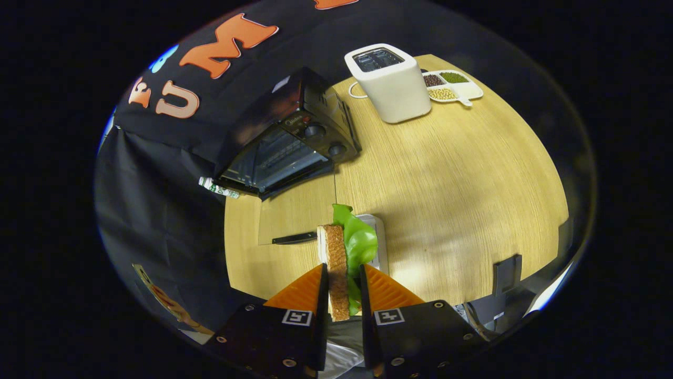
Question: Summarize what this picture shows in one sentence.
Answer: A two-fingered gripper is positioned at a piece of sliced bread and green lettuce above a light wooden table with a few kitchen items on it.

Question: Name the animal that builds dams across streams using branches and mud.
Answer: The beaver

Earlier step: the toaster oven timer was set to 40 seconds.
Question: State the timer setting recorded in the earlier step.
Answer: The timer was set to 40 seconds.

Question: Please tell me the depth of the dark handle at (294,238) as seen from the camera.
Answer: Approx. 353 mm

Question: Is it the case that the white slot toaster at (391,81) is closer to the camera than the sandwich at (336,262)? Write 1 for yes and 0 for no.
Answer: 0

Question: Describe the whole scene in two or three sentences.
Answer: A fisheye view looks down on a light wooden table with a black toaster oven, a white boxy appliance, a knife and a divided white dish. In the foreground, a black gripper with orange parts is at some sliced bread and green lettuce. Dark fabric with large colorful letters hangs behind the table.

